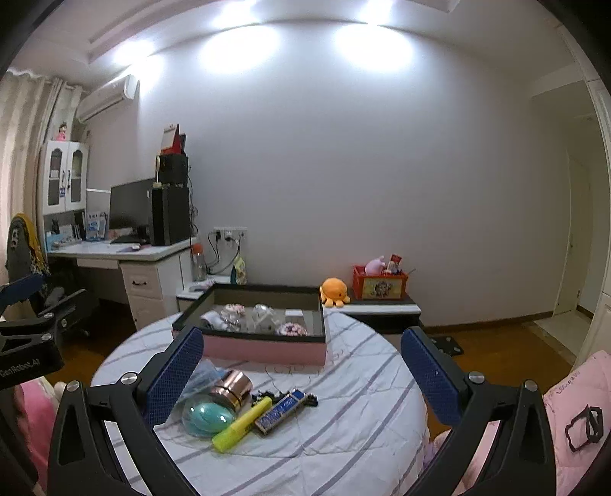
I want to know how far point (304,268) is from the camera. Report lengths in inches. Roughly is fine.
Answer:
63 in
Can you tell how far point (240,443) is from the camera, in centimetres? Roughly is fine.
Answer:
21 cm
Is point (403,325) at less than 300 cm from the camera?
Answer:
yes
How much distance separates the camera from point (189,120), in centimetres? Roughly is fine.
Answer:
138 cm
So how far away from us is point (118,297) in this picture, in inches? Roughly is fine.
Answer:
72 in
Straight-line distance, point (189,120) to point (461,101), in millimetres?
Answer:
2125 mm
